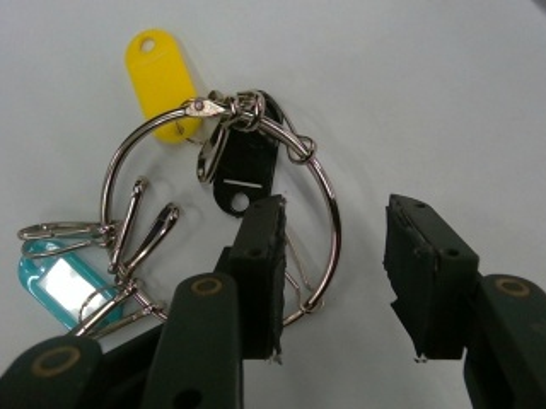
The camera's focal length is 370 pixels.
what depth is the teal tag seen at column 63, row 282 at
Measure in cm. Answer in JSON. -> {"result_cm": 15.1}
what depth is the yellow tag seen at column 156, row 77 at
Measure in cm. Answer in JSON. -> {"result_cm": 14.5}
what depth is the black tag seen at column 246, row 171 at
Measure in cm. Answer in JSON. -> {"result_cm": 13.8}
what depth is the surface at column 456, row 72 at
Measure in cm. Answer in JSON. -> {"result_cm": 13.0}
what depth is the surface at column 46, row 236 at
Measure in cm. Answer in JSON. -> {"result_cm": 15.1}
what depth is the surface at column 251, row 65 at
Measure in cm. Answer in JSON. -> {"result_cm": 14.3}
